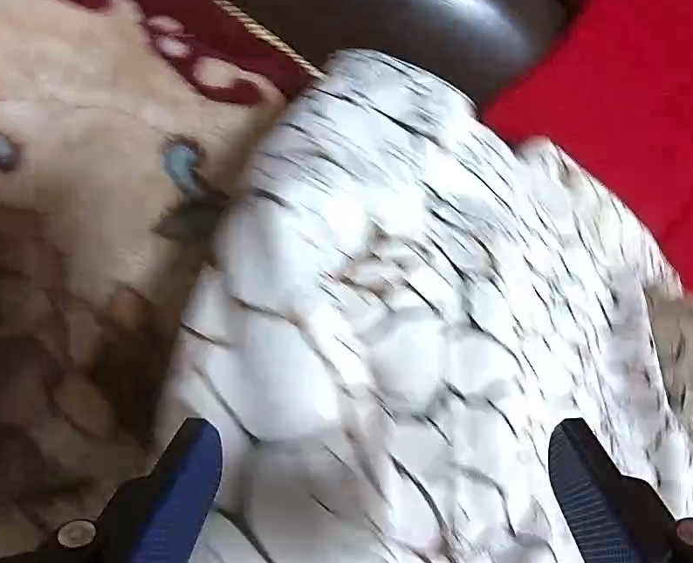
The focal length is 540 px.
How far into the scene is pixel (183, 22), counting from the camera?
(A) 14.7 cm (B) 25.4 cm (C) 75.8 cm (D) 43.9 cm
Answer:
(B) 25.4 cm
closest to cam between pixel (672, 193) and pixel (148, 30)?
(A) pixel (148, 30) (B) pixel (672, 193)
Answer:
(A) pixel (148, 30)
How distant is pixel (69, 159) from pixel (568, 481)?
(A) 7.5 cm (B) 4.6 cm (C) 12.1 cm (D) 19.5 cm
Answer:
(D) 19.5 cm
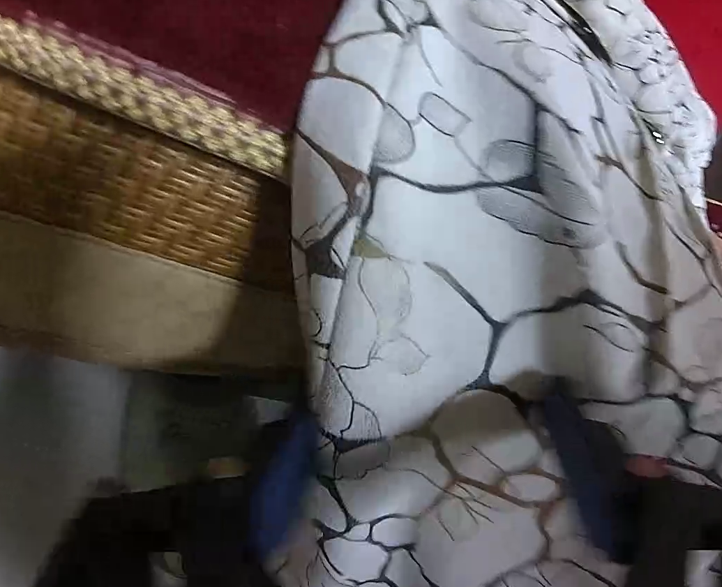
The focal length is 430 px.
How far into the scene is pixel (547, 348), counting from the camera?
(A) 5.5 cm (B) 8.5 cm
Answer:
(B) 8.5 cm
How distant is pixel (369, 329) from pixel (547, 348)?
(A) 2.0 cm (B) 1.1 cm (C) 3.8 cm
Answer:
(C) 3.8 cm
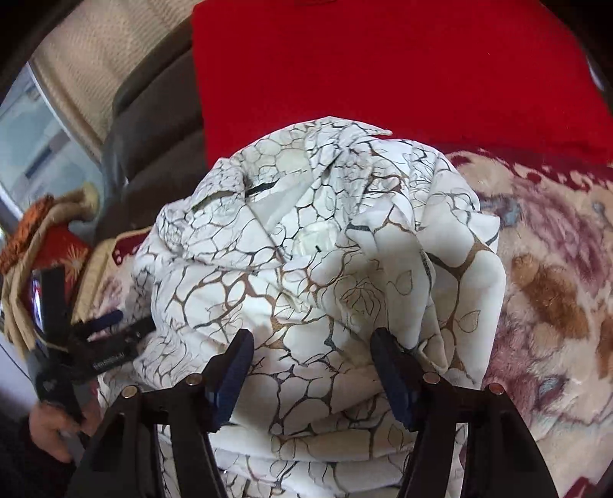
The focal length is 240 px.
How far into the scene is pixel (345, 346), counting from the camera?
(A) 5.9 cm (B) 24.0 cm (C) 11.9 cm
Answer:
(C) 11.9 cm
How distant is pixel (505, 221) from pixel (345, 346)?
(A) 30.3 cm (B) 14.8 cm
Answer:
(B) 14.8 cm
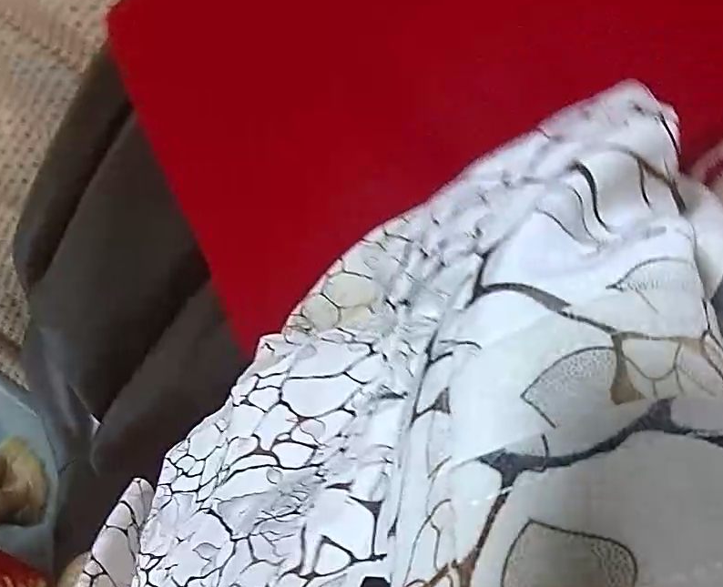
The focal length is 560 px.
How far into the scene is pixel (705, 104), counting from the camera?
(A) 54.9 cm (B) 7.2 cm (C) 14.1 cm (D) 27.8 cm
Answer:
(D) 27.8 cm
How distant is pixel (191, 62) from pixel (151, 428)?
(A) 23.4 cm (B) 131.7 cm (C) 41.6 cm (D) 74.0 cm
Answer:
(C) 41.6 cm
